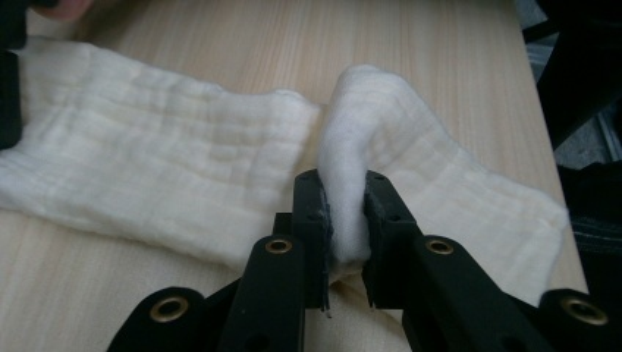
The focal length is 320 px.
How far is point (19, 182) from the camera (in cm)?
9.8
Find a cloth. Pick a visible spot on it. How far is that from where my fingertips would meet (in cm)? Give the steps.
Where the fingertips would meet: at (338, 197), depth ~ 11.4 cm
Cloth: at (156, 159), depth ~ 11.2 cm
Forward = object depth - fingertip depth = 11.2 - 11.4 = -0.2 cm
Right of the fingertips ~ -6.4 cm
Down from the fingertips ~ -1.3 cm
Distance = sqrt(forward**2 + right**2 + down**2) = sqrt((-0.2)**2 + (-6.4)**2 + (-1.3)**2) = 6.5 cm
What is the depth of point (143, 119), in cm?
12.3
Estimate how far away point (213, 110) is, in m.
0.12
